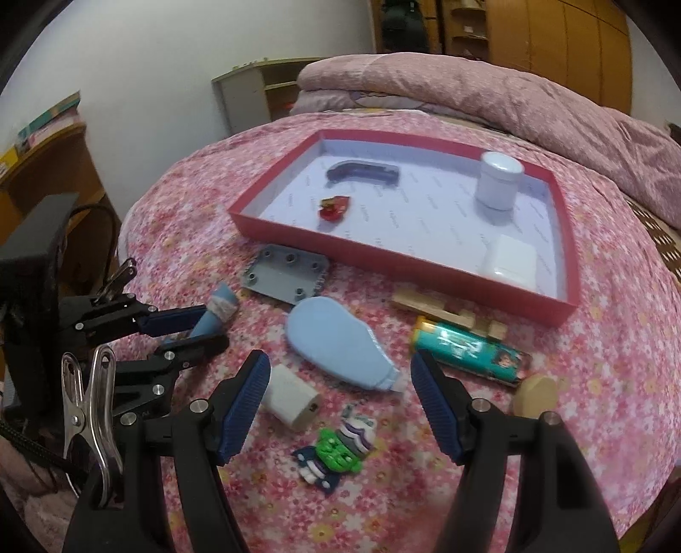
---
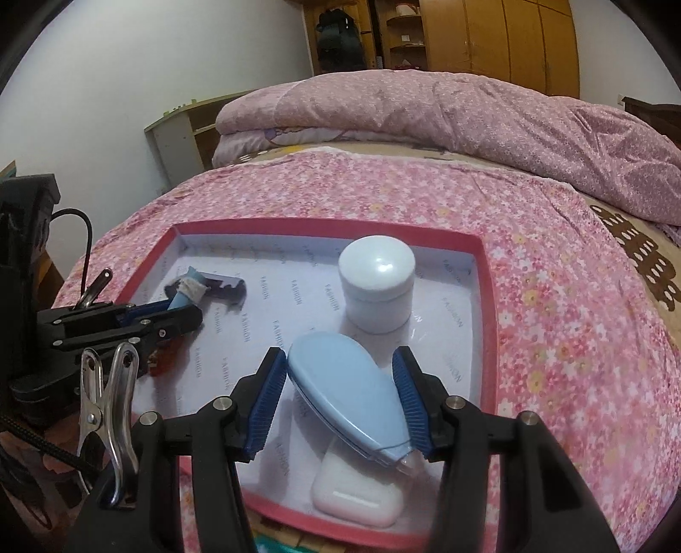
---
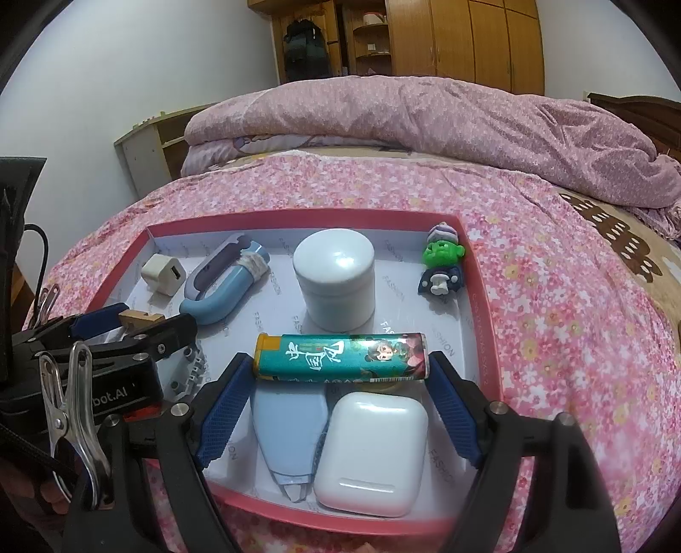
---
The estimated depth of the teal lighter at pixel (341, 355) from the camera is 113 millimeters.
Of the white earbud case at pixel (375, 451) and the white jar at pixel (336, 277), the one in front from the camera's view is the white earbud case.
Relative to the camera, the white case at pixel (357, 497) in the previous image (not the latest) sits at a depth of 85 millimeters.
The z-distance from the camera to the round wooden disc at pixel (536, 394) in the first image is 104 millimeters.
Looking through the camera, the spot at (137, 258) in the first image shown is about 254 millimeters away.
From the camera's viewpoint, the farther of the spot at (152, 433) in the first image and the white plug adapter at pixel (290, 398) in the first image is the white plug adapter at pixel (290, 398) in the first image.
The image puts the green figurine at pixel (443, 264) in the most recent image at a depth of 147 millimeters.
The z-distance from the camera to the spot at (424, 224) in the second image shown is 235 millimeters.
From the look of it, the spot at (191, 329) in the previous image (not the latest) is 164 millimeters from the camera.
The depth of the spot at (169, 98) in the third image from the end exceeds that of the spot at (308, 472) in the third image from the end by 813 millimeters.
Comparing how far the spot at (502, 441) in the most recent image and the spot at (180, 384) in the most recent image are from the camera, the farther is the spot at (180, 384) in the most recent image.
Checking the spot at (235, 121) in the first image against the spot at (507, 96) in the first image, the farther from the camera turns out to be the spot at (235, 121) in the first image.
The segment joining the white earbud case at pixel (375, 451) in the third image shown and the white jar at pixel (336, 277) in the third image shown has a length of 76 millimeters.
